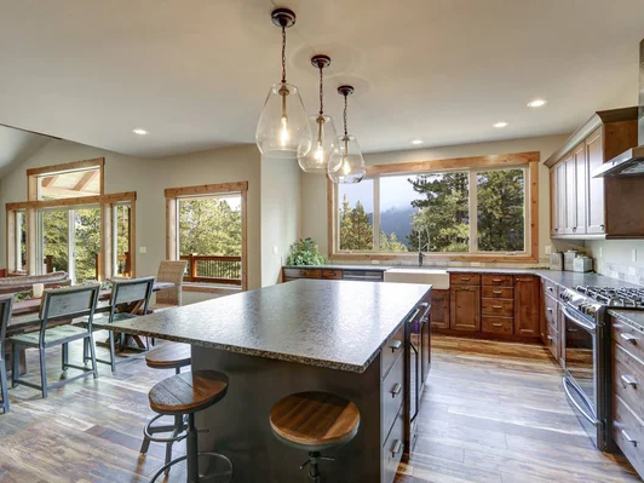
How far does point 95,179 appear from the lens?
21.8 feet

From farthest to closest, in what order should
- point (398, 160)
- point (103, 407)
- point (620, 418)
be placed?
point (398, 160) → point (103, 407) → point (620, 418)

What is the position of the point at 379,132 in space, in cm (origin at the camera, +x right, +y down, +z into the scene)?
(77, -145, 441)

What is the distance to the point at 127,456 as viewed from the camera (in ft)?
6.82

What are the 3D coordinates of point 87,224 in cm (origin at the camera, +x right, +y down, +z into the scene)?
(-469, -34, 681)

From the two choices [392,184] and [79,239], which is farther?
[79,239]

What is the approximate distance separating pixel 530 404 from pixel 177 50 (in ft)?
12.7

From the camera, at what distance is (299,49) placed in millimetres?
2435

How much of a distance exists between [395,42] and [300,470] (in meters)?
2.69

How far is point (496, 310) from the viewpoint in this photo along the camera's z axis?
4192mm

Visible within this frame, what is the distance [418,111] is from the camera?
12.1 ft

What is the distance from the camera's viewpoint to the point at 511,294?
413cm

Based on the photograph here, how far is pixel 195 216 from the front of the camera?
585cm

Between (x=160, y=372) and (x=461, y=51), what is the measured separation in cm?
394

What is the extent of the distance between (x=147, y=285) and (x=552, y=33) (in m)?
4.30

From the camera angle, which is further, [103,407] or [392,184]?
[392,184]

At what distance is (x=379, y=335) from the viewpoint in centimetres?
144

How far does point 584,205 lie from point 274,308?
3.13 metres

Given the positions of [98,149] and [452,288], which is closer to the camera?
[452,288]

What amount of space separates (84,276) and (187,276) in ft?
8.36

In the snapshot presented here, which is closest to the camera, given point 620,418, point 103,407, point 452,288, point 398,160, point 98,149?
point 620,418

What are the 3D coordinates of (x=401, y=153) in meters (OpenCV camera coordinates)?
(1.28, -1.42, 5.33)

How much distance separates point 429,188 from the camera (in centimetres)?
525
